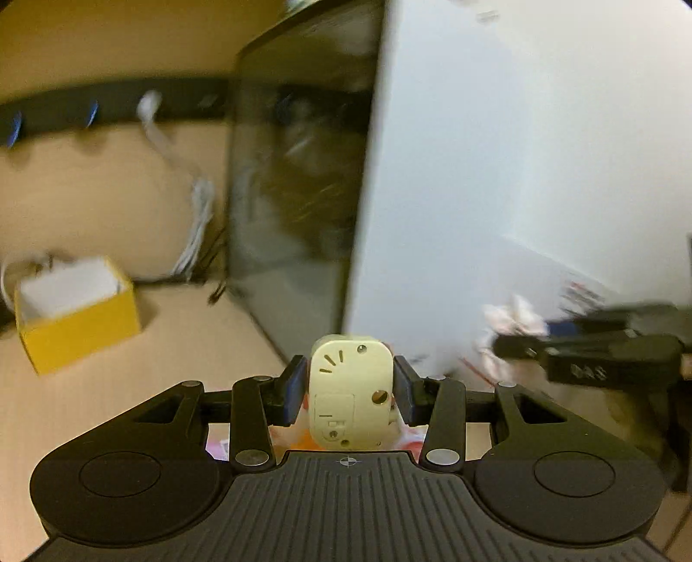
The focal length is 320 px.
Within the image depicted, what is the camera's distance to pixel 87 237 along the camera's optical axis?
42.1cm

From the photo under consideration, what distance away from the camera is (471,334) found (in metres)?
0.37

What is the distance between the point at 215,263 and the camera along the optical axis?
0.57 meters

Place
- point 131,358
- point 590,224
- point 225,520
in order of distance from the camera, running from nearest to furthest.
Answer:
1. point 225,520
2. point 590,224
3. point 131,358

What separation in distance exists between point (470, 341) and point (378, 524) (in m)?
0.37

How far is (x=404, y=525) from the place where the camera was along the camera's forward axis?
4.1 centimetres

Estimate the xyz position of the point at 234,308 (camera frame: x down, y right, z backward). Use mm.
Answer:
(41, -188, -507)

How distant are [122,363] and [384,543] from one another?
17.20 inches

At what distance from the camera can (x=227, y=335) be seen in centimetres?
44.3

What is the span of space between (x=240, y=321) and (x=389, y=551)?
0.48 m

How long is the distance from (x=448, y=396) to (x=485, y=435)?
31.2 centimetres

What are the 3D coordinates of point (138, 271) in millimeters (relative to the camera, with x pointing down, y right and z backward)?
(-24, -390, -504)

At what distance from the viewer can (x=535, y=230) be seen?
29.4 cm

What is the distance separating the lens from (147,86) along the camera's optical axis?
14.55 inches

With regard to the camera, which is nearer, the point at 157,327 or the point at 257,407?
the point at 257,407

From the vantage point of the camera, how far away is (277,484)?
0.05 m

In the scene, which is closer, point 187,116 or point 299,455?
point 299,455

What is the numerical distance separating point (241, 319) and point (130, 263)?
252mm

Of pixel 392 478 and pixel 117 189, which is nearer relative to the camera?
pixel 392 478

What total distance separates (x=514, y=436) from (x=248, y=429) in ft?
0.21

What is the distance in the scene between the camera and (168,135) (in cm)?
43.4

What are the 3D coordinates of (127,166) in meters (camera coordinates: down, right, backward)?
(-0.200, -0.373, -0.419)

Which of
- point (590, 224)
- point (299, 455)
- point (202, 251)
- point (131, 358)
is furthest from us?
point (202, 251)
